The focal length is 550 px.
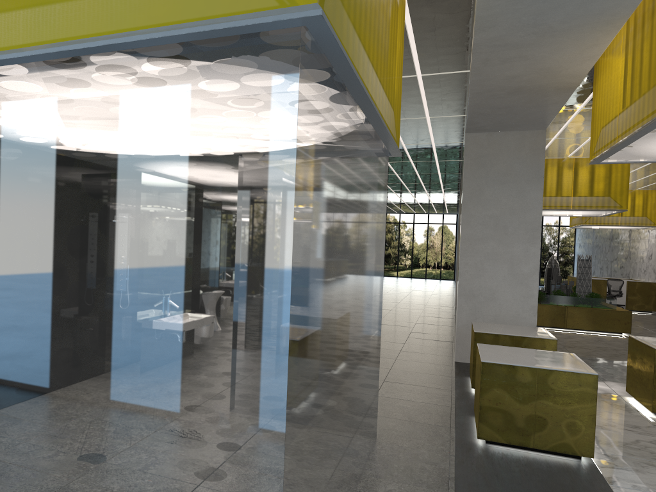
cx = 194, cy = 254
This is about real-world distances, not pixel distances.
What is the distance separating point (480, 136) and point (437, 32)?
5.26 meters

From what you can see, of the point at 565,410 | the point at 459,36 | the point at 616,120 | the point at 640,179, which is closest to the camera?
the point at 565,410

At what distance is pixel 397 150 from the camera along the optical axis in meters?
7.03

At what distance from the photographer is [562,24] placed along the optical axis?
654 centimetres

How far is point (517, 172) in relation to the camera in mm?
12333

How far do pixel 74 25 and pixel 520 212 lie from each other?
1184 centimetres

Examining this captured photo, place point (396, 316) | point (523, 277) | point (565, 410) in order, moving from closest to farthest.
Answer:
point (565, 410) < point (523, 277) < point (396, 316)

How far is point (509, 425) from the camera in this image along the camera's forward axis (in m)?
7.15

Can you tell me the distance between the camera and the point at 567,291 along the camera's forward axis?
804 inches

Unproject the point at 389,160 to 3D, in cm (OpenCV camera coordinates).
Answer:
(729, -351, 2043)

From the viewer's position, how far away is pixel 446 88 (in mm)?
11133

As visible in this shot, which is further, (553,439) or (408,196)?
(408,196)

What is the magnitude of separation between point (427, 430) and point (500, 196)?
7.03m

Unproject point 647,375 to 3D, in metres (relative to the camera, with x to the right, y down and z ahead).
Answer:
(7.57, 2.02, 9.14)

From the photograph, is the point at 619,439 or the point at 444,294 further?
the point at 444,294

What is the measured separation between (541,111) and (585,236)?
38.0m

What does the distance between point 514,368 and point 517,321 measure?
20.0 ft

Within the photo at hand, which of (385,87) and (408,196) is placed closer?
(385,87)

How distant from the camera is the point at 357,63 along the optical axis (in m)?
4.23

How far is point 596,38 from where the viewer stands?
6922 millimetres

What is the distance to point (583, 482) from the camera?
629 cm

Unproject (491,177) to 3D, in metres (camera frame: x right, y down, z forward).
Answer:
(6.80, -1.76, 12.56)

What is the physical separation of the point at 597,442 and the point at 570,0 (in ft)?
19.2
